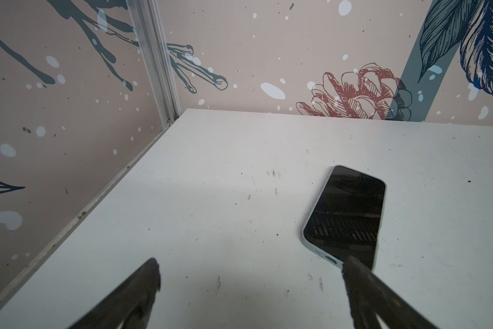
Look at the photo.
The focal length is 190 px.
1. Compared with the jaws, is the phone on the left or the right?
right
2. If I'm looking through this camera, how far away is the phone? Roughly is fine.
~211 millimeters
